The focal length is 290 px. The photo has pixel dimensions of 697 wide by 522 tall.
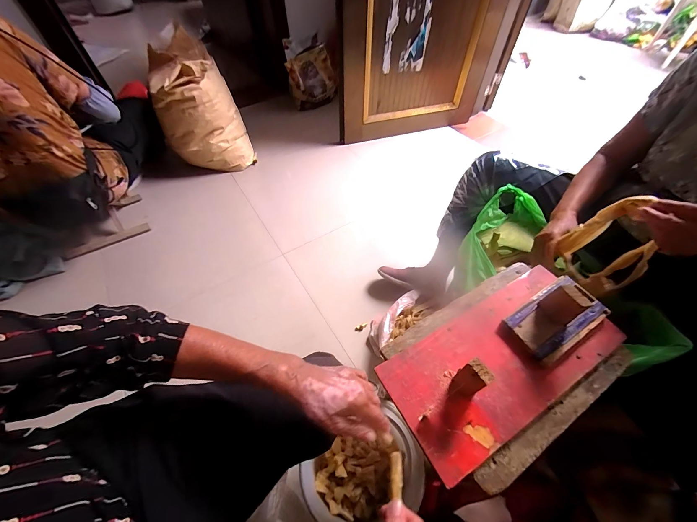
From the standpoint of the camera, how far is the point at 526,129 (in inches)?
83.45

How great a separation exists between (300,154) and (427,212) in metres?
0.81

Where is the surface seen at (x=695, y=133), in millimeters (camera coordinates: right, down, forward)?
(668, -247, 563)

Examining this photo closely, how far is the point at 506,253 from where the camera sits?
33.77 inches

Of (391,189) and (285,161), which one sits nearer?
(285,161)

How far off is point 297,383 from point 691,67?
901 mm

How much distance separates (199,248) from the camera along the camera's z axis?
119.6 centimetres

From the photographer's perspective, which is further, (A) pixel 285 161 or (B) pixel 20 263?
(A) pixel 285 161

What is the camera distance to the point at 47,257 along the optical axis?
3.653ft

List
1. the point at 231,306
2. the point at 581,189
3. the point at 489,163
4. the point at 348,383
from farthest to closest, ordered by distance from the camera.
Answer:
the point at 231,306
the point at 489,163
the point at 581,189
the point at 348,383

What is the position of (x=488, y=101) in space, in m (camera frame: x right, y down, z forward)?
(0.795, -0.907, 1.663)

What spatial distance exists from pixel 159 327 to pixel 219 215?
1.04 m

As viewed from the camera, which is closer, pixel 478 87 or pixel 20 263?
pixel 20 263

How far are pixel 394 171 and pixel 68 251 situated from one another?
5.036 feet

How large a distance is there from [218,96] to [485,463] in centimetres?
147.6

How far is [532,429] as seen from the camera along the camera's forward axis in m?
0.41

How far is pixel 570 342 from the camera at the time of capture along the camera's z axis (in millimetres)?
446

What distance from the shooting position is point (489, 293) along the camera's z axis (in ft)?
1.71

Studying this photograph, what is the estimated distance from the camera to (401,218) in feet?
5.79

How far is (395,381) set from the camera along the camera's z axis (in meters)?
0.43

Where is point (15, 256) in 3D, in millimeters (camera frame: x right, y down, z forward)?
(-1255, -18, 1104)

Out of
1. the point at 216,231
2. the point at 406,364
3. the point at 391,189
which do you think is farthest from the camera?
the point at 391,189

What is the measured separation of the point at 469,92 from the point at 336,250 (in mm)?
1178
